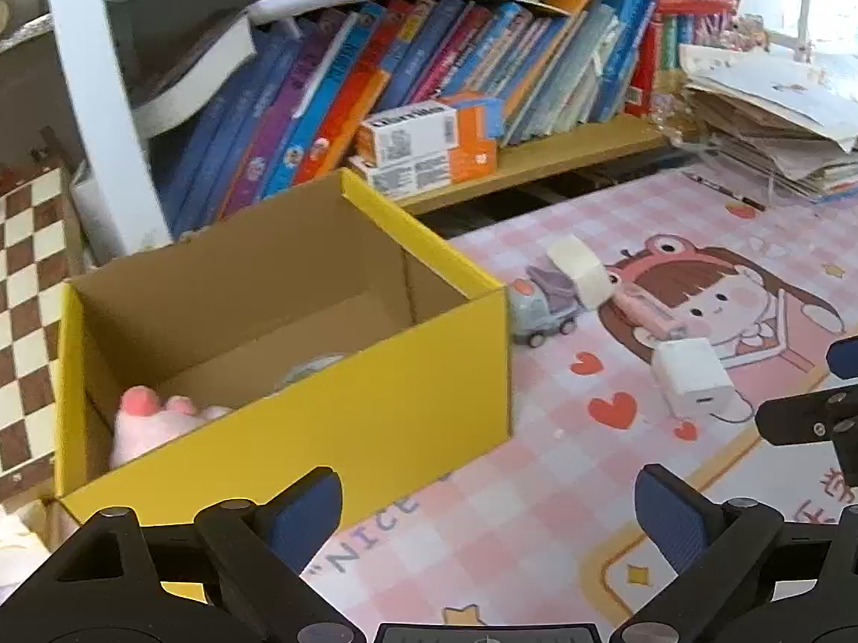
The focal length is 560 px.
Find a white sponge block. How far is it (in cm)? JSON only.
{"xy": [568, 255], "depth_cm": 43.7}
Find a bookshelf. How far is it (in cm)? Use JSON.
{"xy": [589, 144], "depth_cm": 63.2}
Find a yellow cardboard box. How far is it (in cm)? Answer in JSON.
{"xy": [321, 268], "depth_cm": 43.9}
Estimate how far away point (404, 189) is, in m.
0.52
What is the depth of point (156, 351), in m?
0.38
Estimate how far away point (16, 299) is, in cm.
30.9
